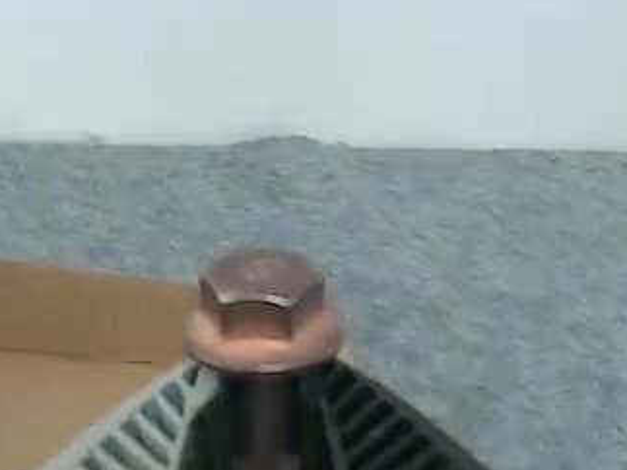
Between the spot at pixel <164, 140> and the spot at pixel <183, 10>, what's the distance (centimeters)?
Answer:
Looks like 7.4cm.
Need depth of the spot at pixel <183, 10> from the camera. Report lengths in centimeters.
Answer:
Approximately 44.6cm.
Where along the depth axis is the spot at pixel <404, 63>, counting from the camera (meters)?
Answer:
Somewhere near 0.532m.
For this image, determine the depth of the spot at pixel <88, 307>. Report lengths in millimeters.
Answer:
It's about 317mm away.
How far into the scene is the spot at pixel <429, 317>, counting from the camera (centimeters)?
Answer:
Looks like 42.2cm.
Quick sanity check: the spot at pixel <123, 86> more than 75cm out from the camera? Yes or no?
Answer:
no
